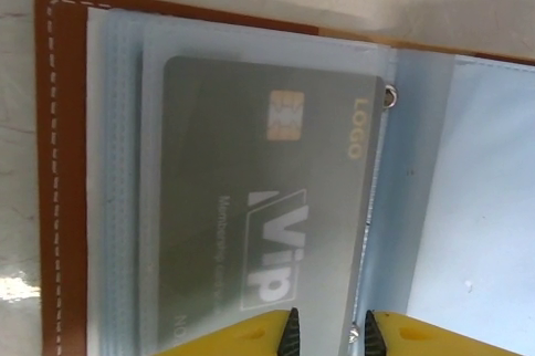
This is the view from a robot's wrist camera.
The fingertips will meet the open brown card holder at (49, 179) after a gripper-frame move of six centimetres to the left, three centimetres up and one centimetre forward.
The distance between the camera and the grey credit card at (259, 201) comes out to ten centimetres.
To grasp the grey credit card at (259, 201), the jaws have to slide left.
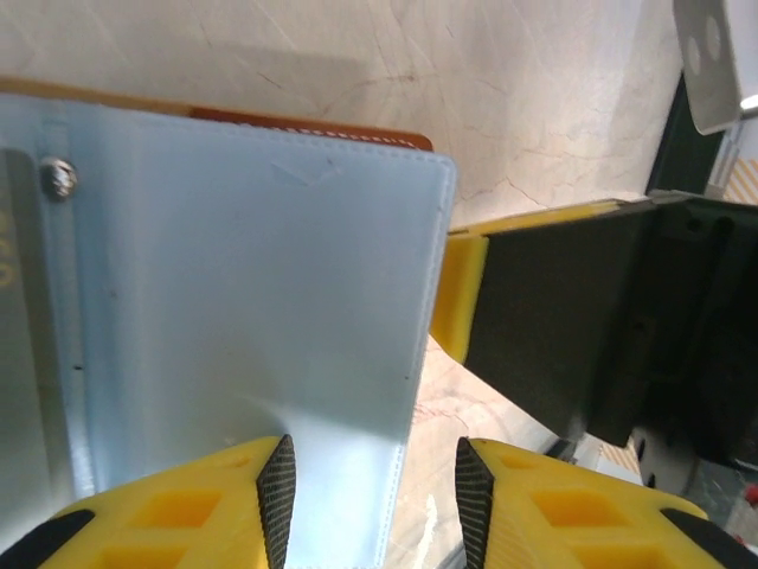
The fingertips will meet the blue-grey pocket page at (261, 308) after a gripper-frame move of two centimetres to the left, three centimetres up and one centimetre forward.
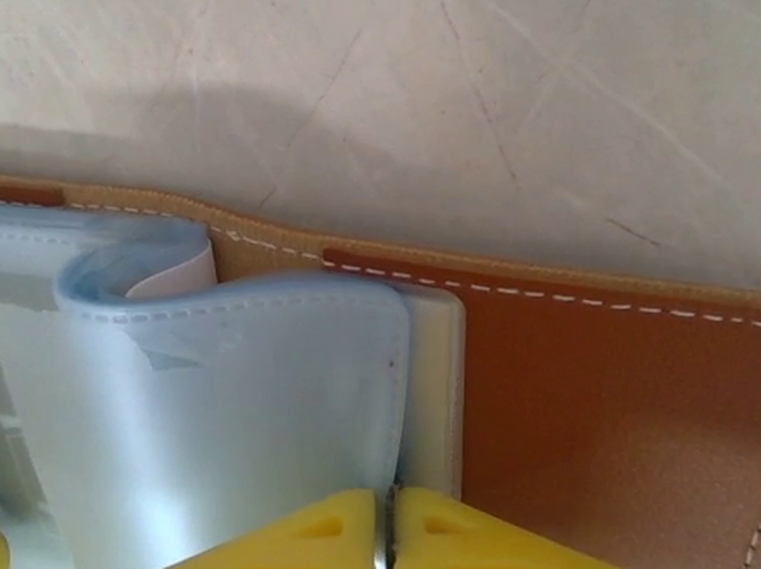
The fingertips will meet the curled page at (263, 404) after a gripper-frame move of two centimetres to the left, two centimetres up and zero centimetres forward.
